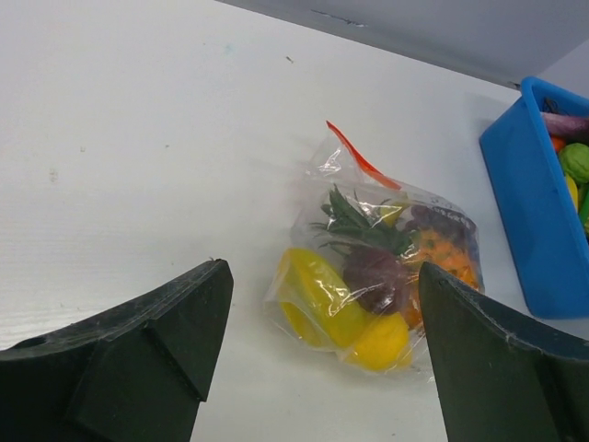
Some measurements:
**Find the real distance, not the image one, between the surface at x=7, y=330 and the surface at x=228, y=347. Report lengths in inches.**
6.6 inches

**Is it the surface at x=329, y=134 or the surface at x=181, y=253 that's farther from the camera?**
The surface at x=329, y=134

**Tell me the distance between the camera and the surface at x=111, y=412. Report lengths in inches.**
3.1 inches

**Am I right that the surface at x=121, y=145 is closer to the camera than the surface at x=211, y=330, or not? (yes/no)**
No

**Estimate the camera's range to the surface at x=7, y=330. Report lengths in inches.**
12.6 inches

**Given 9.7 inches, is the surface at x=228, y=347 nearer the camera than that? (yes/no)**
No

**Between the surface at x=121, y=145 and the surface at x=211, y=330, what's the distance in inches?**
12.7 inches

